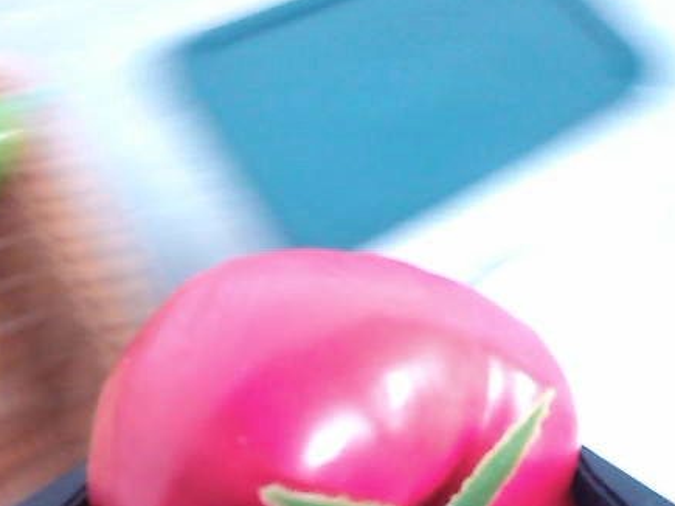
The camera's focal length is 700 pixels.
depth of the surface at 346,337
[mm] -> 100
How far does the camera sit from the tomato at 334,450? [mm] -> 91
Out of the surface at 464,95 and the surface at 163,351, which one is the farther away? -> surface at 464,95
